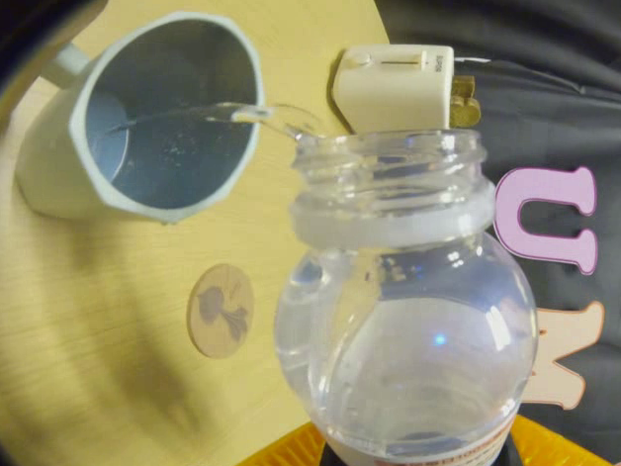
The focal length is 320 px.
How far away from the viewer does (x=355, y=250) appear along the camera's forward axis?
66 mm

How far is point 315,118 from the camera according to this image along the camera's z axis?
0.399 metres

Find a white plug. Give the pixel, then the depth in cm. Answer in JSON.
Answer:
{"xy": [394, 87], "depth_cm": 36.6}

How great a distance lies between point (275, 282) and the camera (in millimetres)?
336

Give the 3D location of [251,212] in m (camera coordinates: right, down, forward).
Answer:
(-0.055, -0.023, 0.296)

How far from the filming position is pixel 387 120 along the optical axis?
43.6cm

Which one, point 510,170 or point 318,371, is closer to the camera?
point 318,371

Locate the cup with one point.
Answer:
(134, 120)

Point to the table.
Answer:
(85, 392)

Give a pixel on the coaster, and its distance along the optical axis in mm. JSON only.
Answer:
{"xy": [221, 310], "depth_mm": 250}

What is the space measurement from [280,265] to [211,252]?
0.111 m

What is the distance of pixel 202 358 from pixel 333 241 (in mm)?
209

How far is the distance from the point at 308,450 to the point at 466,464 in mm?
60

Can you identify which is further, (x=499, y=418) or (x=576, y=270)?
(x=576, y=270)

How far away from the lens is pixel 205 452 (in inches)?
7.78

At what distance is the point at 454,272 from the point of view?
0.201ft

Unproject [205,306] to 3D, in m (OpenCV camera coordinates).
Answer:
(-0.083, 0.057, 0.232)

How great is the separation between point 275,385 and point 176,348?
0.169 metres

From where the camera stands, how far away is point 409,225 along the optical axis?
59 millimetres

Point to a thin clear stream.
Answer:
(223, 113)

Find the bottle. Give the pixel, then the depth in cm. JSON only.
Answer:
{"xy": [406, 332], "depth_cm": 6.1}

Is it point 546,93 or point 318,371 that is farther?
point 546,93

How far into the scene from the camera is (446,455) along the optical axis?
0.055 meters
